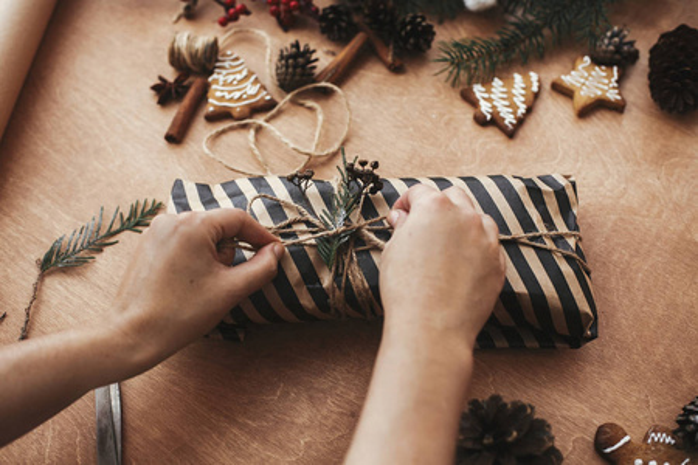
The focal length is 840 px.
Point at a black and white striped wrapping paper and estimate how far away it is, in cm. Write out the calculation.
Location: (507, 200)
Opposite edges: (169, 210), (585, 272)
Size in the image = √((585 − 169)² + (272 − 210)²) = 421 px
Physical size ≈ 30.2 cm
Depth = focal length × physical size / size in the image = 840 × 30.2 / 421 = 60.3 cm
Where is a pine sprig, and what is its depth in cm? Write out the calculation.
Location: (89, 244)
Opposite edges: (19, 338), (155, 200)
Size in the image = √((155 − 19)² + (338 − 200)²) = 194 px
Physical size ≈ 15.4 cm
Depth = focal length × physical size / size in the image = 840 × 15.4 / 194 = 66.7 cm
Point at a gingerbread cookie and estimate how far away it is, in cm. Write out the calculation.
Location: (503, 101)
Opposite edges: (473, 106), (537, 92)
Size in the image = √((537 − 473)² + (106 − 92)²) = 66 px
Physical size ≈ 5.6 cm
Depth = focal length × physical size / size in the image = 840 × 5.6 / 66 = 71.3 cm
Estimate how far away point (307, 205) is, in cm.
61.3
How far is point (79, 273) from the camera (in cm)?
65.7
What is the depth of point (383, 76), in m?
0.75
